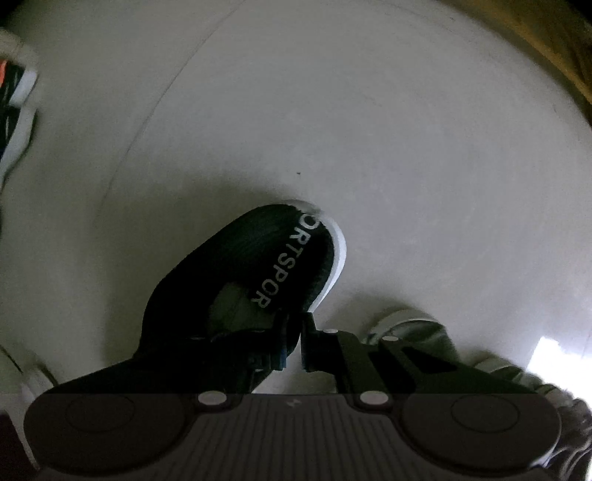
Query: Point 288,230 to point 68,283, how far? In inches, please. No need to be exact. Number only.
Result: 12
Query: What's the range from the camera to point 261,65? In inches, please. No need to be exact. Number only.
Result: 10
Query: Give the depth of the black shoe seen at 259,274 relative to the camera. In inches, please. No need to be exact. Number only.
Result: 6
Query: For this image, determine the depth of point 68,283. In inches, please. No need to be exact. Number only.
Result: 10
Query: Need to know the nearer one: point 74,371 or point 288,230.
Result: point 288,230
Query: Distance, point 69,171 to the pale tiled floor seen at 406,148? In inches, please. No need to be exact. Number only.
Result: 16
